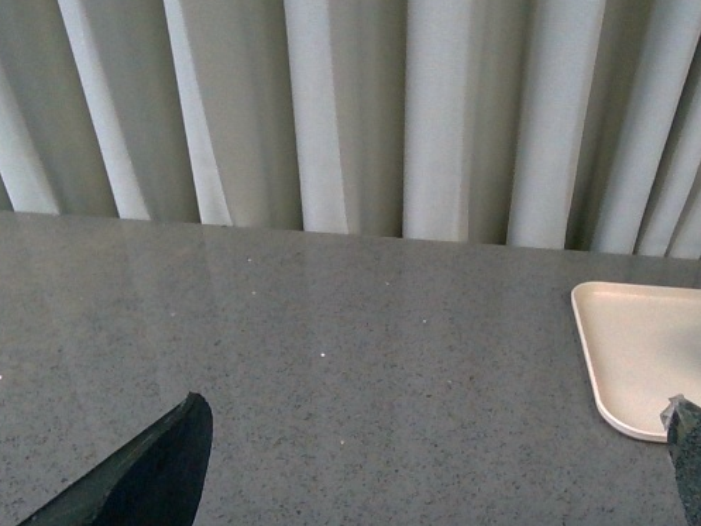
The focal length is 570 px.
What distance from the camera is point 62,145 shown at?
2.519ft

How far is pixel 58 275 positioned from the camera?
25.50 inches

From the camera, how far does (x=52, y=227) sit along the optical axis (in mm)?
766

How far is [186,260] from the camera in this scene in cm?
67.6

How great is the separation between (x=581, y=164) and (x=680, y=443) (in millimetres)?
615

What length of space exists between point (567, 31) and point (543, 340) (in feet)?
0.992

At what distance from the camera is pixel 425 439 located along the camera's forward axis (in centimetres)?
40.9

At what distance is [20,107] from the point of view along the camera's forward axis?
0.723 m

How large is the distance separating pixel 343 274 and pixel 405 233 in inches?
5.12

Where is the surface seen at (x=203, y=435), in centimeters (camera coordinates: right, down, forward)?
(-2.5, 3.0, 9.7)

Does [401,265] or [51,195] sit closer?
[401,265]

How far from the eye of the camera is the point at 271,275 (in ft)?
2.086

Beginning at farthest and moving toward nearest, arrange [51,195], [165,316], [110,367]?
[51,195]
[165,316]
[110,367]

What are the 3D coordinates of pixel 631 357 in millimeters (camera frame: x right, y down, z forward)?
(253, 85, 488)

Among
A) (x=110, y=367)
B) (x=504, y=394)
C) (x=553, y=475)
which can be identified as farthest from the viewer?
(x=110, y=367)

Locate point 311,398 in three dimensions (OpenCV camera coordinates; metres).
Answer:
(-0.032, 0.110, 0.453)

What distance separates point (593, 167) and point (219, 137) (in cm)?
44.1

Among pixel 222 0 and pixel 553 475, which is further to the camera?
pixel 222 0

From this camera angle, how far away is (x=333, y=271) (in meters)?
0.643

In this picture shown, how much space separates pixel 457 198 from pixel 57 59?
506 mm

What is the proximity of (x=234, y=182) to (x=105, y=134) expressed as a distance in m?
0.163

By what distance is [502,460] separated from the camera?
1.270 ft
